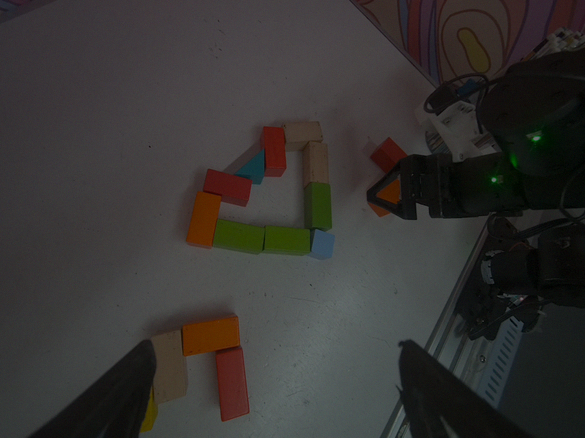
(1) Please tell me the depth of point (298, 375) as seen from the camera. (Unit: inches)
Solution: 12.2
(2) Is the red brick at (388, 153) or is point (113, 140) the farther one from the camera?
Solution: red brick at (388, 153)
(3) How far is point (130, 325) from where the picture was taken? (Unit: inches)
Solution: 10.4
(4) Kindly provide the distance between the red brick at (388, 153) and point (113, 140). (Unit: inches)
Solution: 15.6
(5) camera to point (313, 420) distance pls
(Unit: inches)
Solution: 11.9
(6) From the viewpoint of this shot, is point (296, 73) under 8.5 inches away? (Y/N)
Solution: N
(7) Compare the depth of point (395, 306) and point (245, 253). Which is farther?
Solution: point (395, 306)
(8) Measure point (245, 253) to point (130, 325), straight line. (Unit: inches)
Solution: 5.9
